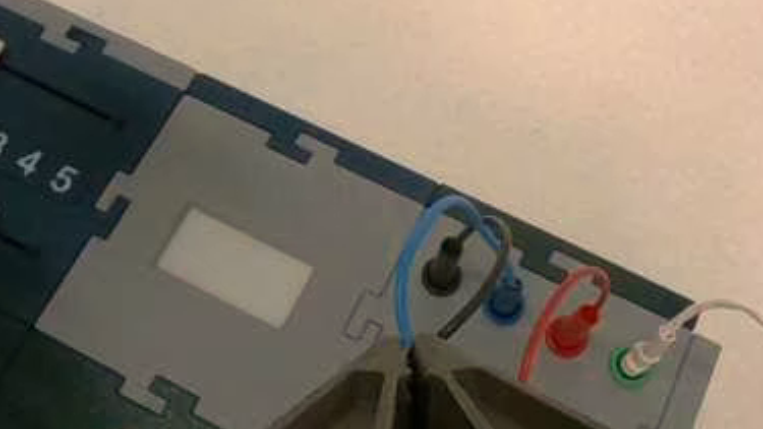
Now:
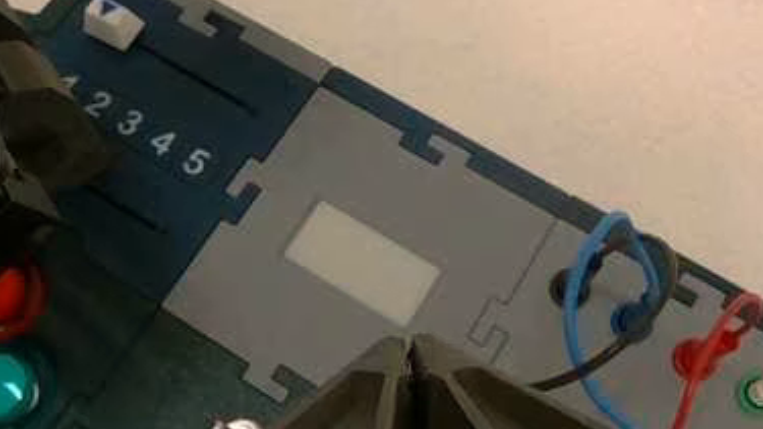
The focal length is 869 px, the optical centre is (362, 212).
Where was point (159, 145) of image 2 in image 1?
[26, 165]
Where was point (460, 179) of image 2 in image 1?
[330, 176]
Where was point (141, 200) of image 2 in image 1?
[9, 222]
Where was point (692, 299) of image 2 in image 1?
[562, 276]
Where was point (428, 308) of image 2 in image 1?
[302, 306]
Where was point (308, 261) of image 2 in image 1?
[180, 269]
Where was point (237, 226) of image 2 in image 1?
[107, 240]
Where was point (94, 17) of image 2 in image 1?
out of view
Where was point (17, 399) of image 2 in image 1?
out of view
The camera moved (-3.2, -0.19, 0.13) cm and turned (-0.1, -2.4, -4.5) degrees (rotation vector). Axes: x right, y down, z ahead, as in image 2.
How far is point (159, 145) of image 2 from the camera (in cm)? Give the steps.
Match in image 1: (26, 165)
Lens distortion: small
Without the rotation = (26, 165) rotated by (0.1, 2.4, 4.5) degrees = (72, 140)
Parallax in x = 72 - 159 = -87 px
Pixels from centre = 72 - 362 = -290 px
Depth = (focal length × move right - pixels from centre × move ahead) / parallax = (869 × (-3.2) - (-290) × 0.13) / (-87) = (-2780.8 - (-37.7)) / (-87) = -2743.1 / (-87) = 31.5 cm
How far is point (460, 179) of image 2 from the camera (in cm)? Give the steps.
Match in image 1: (330, 176)
Lens distortion: small
Without the rotation = (330, 176) rotated by (0.1, 2.4, 4.5) degrees = (369, 174)
Parallax in x = 369 - 460 = -91 px
Pixels from centre = 369 - 362 = 7 px
Depth = (focal length × move right - pixels from centre × move ahead) / parallax = (869 × (-3.2) - 7 × 0.13) / (-91) = (-2780.8 - 0.91) / (-91) = -2781.71 / (-91) = 30.6 cm
